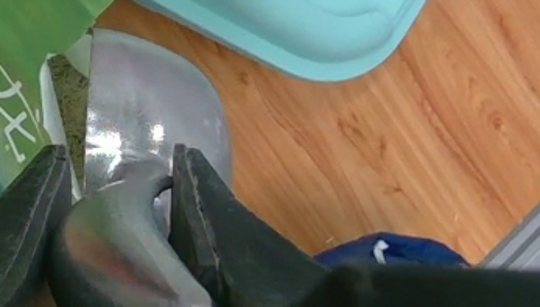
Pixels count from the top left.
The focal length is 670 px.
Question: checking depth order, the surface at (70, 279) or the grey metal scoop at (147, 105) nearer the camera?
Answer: surface at (70, 279)

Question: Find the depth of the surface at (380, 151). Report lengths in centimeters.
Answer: 62

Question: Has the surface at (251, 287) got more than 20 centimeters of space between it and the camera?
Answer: No.

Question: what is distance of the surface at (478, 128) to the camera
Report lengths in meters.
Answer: 0.66

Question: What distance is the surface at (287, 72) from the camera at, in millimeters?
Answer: 470

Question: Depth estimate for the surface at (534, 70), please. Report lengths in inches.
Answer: 27

